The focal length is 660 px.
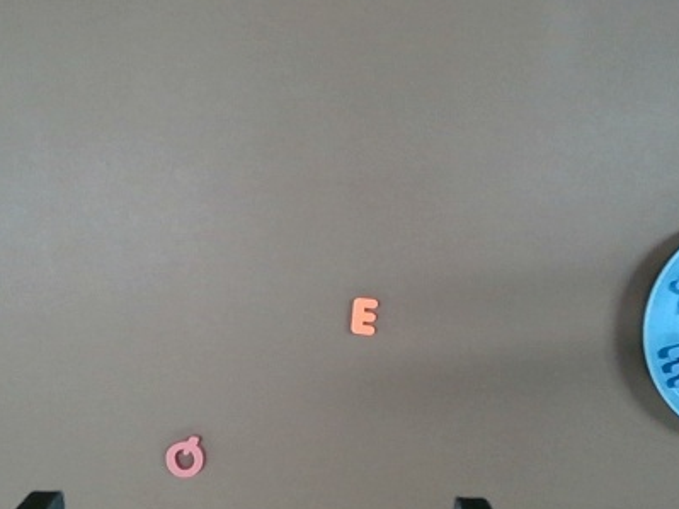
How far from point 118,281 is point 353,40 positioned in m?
0.292

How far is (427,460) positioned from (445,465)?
0.016 meters

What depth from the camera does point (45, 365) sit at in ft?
1.846

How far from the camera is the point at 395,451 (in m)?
0.587

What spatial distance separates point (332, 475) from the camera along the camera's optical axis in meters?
0.583

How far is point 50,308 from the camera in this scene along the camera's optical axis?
562 millimetres

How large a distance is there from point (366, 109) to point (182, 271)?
8.36 inches

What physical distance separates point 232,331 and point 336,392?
0.349 feet

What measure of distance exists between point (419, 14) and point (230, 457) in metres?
0.420

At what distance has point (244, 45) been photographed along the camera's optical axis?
0.568m

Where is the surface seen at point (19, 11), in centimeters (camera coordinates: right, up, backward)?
(-27.4, 20.8, -55.4)

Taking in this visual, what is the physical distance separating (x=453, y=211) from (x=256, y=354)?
8.40 inches

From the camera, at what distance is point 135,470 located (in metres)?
0.571

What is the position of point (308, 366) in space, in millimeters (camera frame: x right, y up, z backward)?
(-28, -99, -579)

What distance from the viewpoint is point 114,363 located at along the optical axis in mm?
567

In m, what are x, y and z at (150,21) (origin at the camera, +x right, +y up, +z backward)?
(-0.162, 0.199, -0.562)

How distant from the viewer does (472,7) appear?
1.907 feet

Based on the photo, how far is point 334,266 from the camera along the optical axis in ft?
1.899
